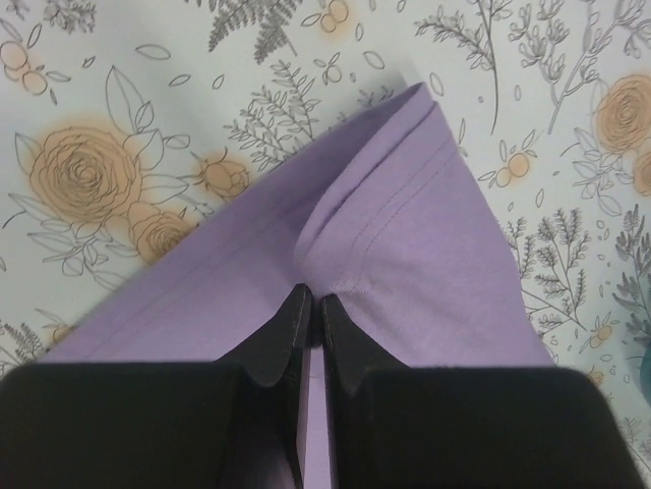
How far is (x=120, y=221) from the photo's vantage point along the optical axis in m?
0.17

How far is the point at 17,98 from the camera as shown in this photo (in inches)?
5.91

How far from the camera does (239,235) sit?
0.18 metres

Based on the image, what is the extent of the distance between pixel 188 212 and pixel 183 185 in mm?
12

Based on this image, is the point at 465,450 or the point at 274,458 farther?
the point at 274,458

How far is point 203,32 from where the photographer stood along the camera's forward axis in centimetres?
15.5

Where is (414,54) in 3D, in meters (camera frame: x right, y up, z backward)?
(0.043, 0.085, -0.174)

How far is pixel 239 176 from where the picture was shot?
17.6cm

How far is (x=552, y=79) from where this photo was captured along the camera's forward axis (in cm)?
19.1

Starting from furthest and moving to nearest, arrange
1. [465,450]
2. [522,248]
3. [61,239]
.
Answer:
[522,248]
[61,239]
[465,450]

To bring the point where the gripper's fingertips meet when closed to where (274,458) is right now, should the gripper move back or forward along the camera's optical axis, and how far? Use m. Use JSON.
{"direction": "back", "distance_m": 0.084}

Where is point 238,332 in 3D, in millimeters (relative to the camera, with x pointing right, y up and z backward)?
(-39, -41, -196)

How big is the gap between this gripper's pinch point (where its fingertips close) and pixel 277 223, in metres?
0.05

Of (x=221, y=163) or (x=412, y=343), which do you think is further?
(x=412, y=343)

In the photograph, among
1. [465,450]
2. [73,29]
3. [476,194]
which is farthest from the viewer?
[476,194]

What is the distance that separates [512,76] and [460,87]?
27 millimetres

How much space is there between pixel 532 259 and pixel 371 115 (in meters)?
0.13

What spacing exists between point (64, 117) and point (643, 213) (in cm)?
30.1

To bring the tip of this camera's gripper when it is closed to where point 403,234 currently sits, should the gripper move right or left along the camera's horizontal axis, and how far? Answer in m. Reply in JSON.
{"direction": "right", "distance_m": 0.042}

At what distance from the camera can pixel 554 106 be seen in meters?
0.20

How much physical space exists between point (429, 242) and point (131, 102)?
0.15 m

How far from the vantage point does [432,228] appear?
0.20 meters

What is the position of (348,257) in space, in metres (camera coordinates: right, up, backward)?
(0.014, -0.004, -0.184)

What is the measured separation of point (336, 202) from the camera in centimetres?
17.7

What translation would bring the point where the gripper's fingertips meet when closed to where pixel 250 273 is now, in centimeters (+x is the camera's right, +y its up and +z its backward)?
(-3.0, 0.6, -3.8)

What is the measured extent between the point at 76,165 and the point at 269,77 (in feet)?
0.28

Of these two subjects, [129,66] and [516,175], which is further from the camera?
[516,175]
